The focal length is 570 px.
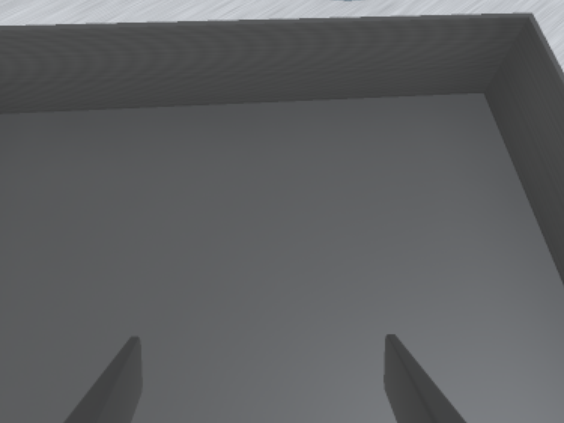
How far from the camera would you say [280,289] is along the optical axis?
23.8cm

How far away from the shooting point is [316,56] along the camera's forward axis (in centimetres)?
26.1

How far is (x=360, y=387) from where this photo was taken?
0.222 m

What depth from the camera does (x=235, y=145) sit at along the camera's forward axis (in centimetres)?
27.1

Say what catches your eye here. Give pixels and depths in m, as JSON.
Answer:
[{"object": "bin", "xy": [244, 286], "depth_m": 0.237}]

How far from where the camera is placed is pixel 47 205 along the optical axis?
246mm

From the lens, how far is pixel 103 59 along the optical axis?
245 mm

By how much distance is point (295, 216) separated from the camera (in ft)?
0.838

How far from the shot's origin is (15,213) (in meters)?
0.242
